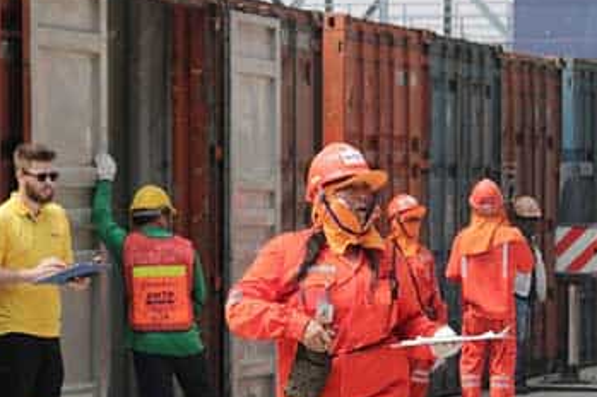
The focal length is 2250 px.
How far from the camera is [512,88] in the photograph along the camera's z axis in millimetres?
22381

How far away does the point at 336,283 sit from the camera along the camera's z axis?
8.00 meters

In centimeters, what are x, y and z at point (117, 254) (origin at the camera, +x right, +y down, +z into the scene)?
(-113, 35, 1396)

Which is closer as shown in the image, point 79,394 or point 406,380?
point 406,380

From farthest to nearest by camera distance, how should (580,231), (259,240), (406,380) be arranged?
(580,231) → (259,240) → (406,380)

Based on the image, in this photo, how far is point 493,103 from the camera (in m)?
21.8

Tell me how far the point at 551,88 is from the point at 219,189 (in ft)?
27.0

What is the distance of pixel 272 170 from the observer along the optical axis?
1692 centimetres

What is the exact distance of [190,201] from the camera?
15955 millimetres

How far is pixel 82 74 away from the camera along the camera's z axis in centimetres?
1388

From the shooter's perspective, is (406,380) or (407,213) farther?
(407,213)

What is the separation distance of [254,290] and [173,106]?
26.3 feet

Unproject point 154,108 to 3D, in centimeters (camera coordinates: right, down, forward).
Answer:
(-102, -64, 1602)

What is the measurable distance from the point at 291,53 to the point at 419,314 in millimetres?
9418

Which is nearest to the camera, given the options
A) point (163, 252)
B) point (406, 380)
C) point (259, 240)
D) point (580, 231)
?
point (406, 380)

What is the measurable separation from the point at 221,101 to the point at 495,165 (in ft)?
20.6

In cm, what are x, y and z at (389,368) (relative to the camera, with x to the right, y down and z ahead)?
(32, 60, 801)

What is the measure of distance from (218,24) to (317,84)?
2239 mm

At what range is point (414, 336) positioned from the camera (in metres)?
8.22

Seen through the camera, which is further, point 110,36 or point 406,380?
point 110,36

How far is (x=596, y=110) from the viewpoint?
2482 cm

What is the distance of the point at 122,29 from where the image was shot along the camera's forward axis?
52.5ft

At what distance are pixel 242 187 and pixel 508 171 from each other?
628cm
